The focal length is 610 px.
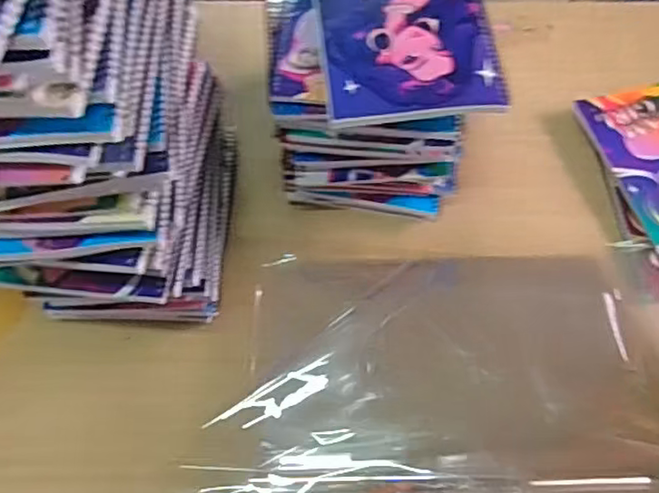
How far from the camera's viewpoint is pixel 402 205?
0.64 m

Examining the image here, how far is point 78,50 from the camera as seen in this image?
12.50 inches

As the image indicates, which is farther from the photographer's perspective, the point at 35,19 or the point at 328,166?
the point at 328,166

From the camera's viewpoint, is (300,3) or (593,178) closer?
(300,3)

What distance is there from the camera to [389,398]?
0.56 meters

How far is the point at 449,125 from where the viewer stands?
0.54m

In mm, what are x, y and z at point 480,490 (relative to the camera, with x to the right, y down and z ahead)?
(130, 210, 495)

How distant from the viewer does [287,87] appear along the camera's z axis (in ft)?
1.72

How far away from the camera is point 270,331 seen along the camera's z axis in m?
0.59

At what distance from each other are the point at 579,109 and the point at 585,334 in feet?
0.91

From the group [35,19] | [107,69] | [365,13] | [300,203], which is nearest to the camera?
[35,19]

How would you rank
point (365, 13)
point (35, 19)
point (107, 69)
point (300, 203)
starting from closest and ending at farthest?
point (35, 19) < point (107, 69) < point (365, 13) < point (300, 203)

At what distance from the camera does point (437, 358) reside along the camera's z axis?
1.870 ft

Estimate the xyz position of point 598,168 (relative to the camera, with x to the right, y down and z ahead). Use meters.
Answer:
(0.299, -0.085, 0.670)

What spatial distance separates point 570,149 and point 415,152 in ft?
0.80

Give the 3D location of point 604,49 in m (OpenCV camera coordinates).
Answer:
(0.352, -0.248, 0.788)

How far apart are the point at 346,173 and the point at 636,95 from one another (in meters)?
0.38

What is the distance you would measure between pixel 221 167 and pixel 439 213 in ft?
0.74

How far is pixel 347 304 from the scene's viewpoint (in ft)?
2.00

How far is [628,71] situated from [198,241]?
1.873ft

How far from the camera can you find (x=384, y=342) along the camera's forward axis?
0.58 meters

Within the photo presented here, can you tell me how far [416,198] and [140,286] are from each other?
293mm

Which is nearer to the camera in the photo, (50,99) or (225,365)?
(50,99)
